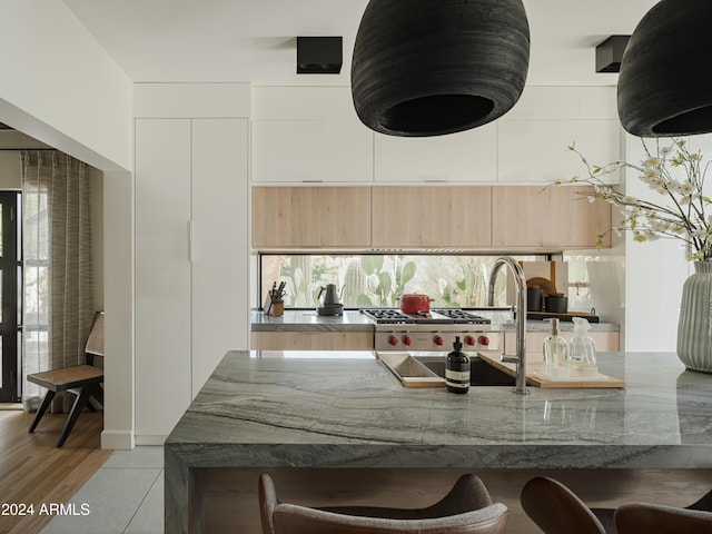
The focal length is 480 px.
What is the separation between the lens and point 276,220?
3477 millimetres

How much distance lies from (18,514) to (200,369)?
123 cm

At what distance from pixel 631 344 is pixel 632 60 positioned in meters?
2.79

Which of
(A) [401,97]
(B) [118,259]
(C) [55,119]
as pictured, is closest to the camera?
(A) [401,97]

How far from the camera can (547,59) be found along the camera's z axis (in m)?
3.04

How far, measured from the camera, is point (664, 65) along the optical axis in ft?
3.36

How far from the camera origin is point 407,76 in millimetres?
938

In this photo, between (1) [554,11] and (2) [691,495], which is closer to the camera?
(2) [691,495]

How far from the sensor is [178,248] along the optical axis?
3.34m

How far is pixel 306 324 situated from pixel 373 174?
119cm

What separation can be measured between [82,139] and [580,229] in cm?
331

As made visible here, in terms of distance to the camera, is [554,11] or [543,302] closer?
[554,11]

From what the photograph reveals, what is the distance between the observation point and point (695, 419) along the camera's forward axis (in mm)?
1245

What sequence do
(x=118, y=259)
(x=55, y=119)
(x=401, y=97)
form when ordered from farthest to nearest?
(x=118, y=259) > (x=55, y=119) > (x=401, y=97)

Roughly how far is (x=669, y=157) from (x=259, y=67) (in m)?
2.86

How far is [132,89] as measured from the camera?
333 cm

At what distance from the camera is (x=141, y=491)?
8.95 ft

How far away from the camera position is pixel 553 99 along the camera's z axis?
3.47 meters

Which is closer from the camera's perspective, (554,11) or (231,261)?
(554,11)

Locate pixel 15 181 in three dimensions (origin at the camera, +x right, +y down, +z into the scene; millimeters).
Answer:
(-3030, -756, 4223)

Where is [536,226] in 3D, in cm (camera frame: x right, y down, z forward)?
(134, -30, 354)

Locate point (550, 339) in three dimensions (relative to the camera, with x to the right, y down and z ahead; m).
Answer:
(0.68, 0.26, 1.68)

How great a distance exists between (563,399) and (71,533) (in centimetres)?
237
